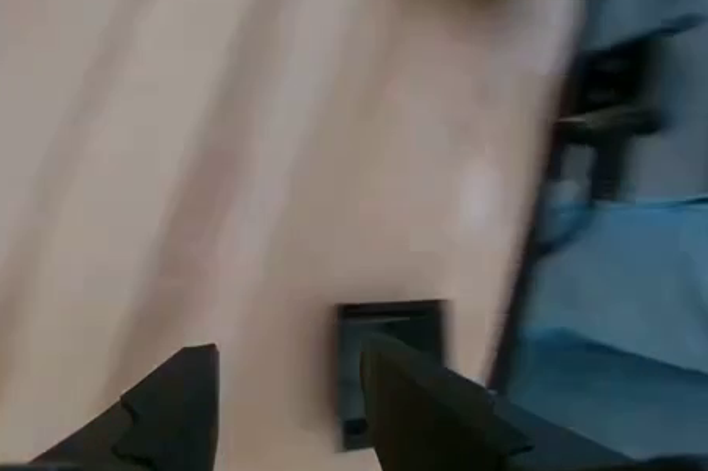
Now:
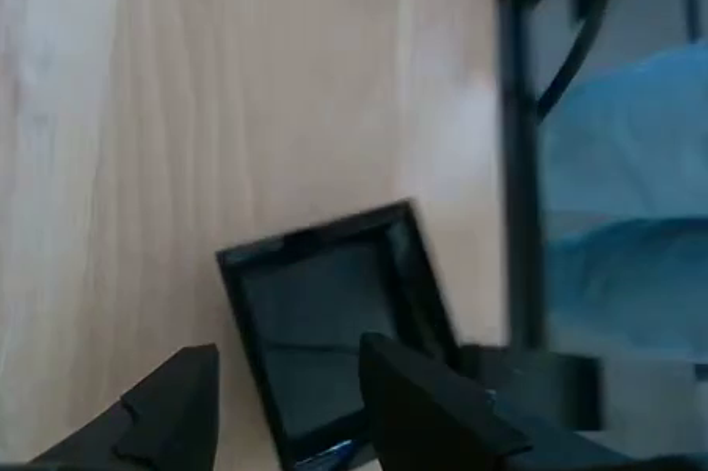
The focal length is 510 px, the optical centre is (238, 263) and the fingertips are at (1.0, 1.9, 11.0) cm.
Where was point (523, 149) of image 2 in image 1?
[524, 283]
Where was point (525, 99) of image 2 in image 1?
[534, 249]
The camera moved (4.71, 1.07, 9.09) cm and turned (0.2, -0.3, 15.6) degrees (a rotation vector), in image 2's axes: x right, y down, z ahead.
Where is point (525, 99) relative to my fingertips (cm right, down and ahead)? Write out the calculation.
Match in image 1: (534, 249)
Lens distortion: small
With the camera's turn undone = (534, 249) rotated by (-0.2, 0.3, -15.6) degrees = (523, 171)
Disparity in y = 171 - 99 = 72 px
Pixels from centre = 171 - 263 = -92 px
Depth = (focal length × move down - pixels from centre × move ahead) / disparity = (510 × 1.07 - (-92) × 9.09) / 72 = (545.7 - (-836.28)) / 72 = 1381.98 / 72 = 19.2 cm
Right of the camera = (x - centre x) × depth / focal length = (525 - 238) × 19.2 / 510 = 10.8 cm
Down from the camera = (y - centre y) × depth / focal length = (99 - 263) × 19.2 / 510 = -6.2 cm
Offset = (right, down, depth) - fingertips = (10.8, -6.2, 19.2) - (1.0, 1.9, 11.0) = (9.8, -8.1, 8.2) cm
Is that point where the fingertips would close? no
